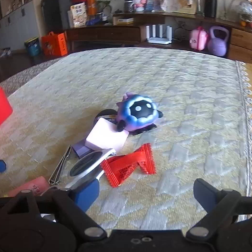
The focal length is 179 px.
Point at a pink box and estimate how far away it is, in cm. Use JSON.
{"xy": [106, 136], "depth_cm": 20.5}
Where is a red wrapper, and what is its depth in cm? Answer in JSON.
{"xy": [130, 164], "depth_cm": 18.1}
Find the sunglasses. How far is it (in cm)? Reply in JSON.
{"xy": [87, 164], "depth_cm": 17.3}
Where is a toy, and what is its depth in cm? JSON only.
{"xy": [138, 114], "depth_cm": 20.6}
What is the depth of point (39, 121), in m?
0.266
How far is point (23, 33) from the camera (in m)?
2.236
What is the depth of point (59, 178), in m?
0.185
